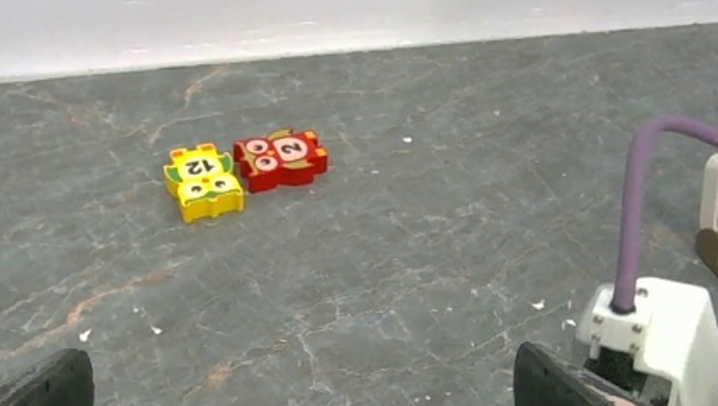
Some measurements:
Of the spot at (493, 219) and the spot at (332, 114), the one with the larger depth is the spot at (332, 114).
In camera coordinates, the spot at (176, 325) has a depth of 48.3 centimeters.
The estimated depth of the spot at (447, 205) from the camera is 59.6 centimeters.
